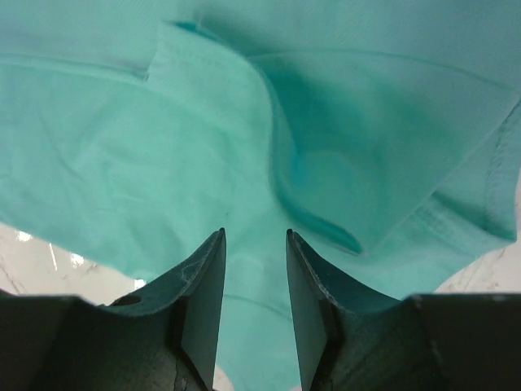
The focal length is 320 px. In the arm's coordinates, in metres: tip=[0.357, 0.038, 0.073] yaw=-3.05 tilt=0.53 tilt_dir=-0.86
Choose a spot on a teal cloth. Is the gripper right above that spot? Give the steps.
Teal cloth: pixel (353, 124)
Spot straight below the gripper: (283, 194)
Error right in the image: about 0.036 m
Error up in the image: about 0.045 m
Image right, in the arm's axes = (cos(yaw), sin(yaw)) = (cos(-3.05), sin(-3.05)) = (-0.996, -0.091)
Image up, in the arm's axes = (-sin(yaw), cos(yaw)) = (0.091, -0.996)
Move = error right * image right + error up * image up = 0.036 * (-0.996, -0.091) + 0.045 * (0.091, -0.996) = (-0.032, -0.048) m
Target = tip + move = (0.357, 0.038) + (-0.032, -0.048) = (0.325, -0.010) m
Length of the move = sqrt((-0.032)^2 + (-0.048)^2) = 0.058 m
Lined up (within 0.02 m)? 0.058 >= 0.02, so no
